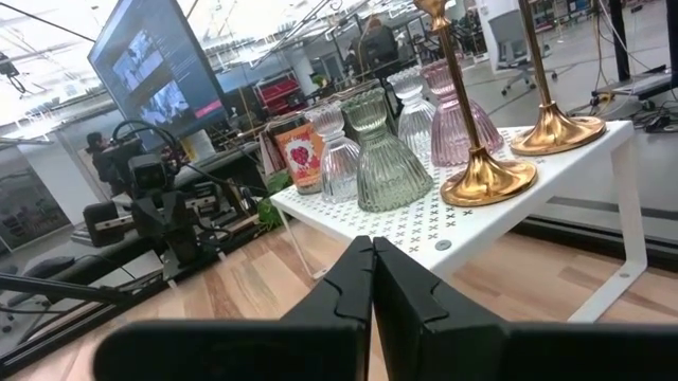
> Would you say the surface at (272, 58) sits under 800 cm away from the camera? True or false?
True.
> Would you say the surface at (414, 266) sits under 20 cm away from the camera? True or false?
True.
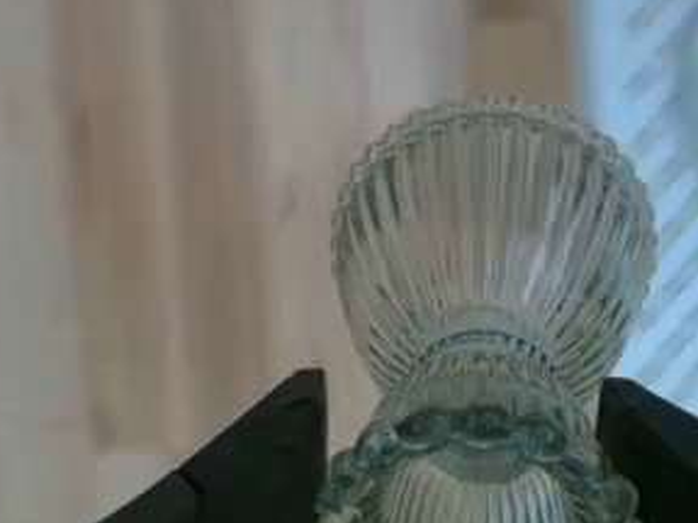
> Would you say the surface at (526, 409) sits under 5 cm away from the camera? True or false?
False.
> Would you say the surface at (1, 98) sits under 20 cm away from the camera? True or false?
False.
